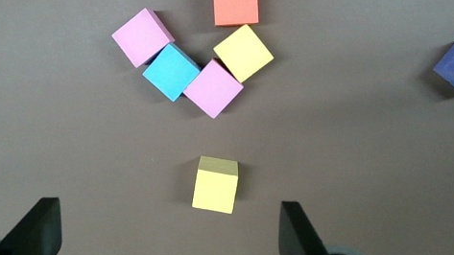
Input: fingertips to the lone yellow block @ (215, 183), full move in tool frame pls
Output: 1.6 inches right, 4.8 inches down and 14.5 inches forward.
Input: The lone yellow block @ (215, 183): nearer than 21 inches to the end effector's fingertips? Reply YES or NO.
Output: YES.
